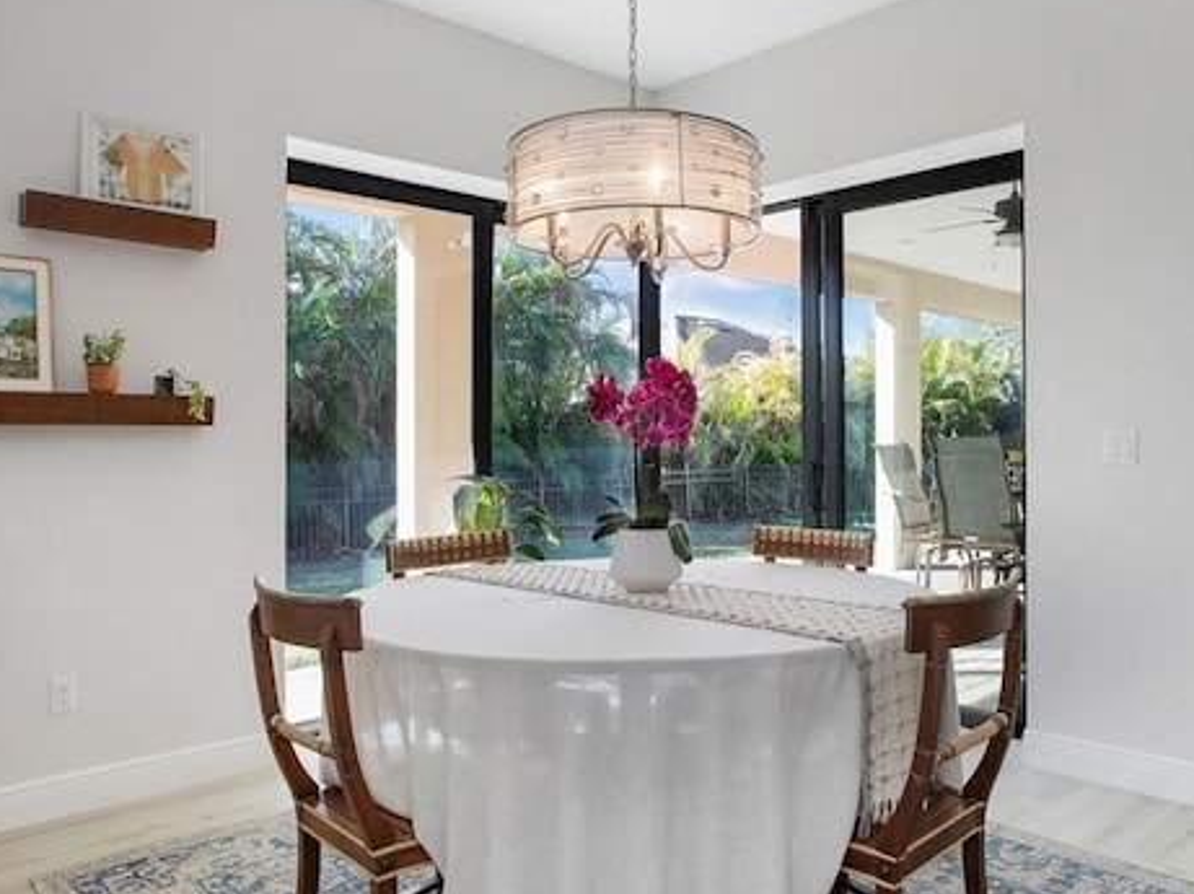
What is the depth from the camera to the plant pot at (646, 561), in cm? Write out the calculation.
Edge pixels: (610, 564), (683, 564)
True span across the view ≈ 16.2 cm
Span in the image = 683 − 610 = 73 px
Focal length ≈ 1000 px
Distance = focal length × true span / span in the image = 1000 × 16.2 / 73 = 221.9 cm
